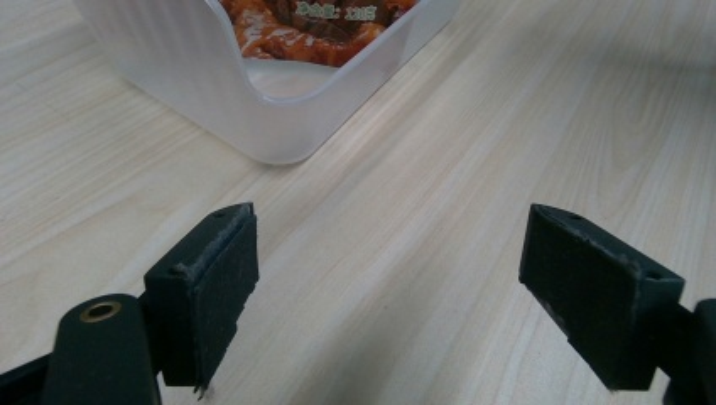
**Question:** Checking: how far is the point at <580, 179> from my camera right now? Measure in metres.
**Answer:** 0.204

**Question:** Next: the point at <130, 203> or the point at <220, 83>, which is closer to the camera?
**Answer:** point at <220, 83>

**Question:** How far away from the viewer does the point at <347, 81> sit? Measure in metres.
**Answer:** 0.165

